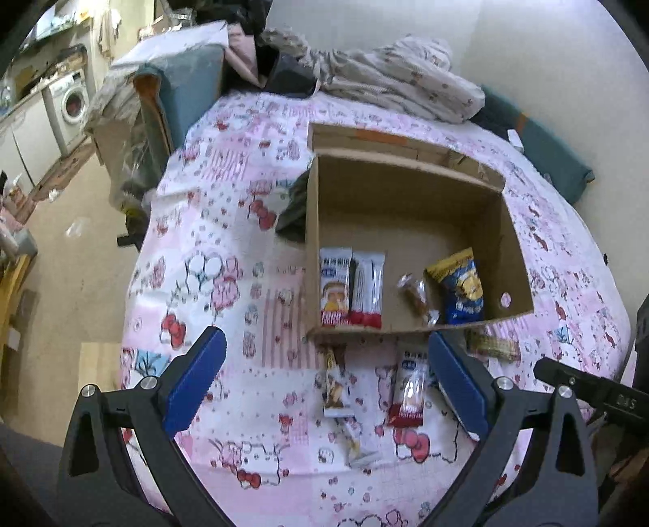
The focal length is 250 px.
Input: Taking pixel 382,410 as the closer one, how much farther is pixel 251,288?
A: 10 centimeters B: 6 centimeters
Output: B
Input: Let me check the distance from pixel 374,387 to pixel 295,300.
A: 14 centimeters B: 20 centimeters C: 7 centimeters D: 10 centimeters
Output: A
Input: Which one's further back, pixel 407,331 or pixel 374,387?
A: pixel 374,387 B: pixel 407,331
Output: A
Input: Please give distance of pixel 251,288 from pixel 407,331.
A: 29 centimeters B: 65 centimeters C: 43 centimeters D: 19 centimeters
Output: D
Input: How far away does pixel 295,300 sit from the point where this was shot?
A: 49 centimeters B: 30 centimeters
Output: B
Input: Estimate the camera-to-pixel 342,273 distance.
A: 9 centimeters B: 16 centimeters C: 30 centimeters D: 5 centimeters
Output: C
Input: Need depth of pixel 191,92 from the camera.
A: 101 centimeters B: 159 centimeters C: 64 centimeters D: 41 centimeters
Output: D
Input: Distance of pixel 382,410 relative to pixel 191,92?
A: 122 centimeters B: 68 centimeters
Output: B
